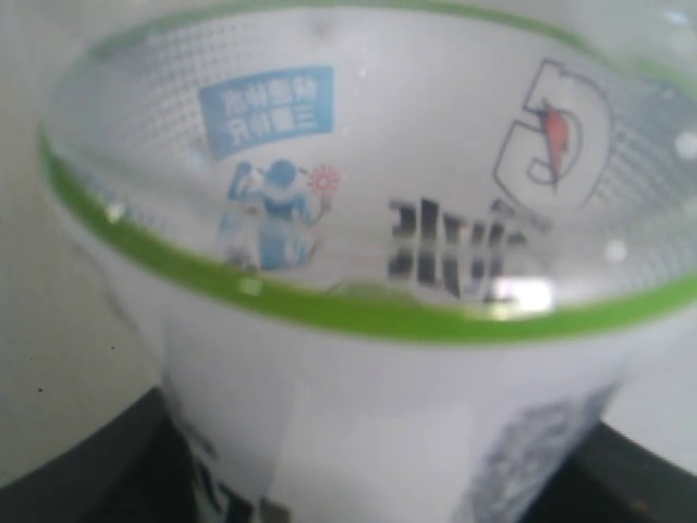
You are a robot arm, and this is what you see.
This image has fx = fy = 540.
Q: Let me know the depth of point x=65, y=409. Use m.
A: Close to 0.173 meters.
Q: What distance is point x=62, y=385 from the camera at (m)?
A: The depth is 0.179 meters.
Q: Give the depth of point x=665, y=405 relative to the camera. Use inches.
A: Estimated at 8.3 inches.
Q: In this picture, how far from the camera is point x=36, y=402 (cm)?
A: That's 17.4 centimeters.
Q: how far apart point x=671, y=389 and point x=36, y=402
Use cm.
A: It comes to 23.3 centimeters.
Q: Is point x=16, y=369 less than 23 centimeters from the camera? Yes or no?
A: yes
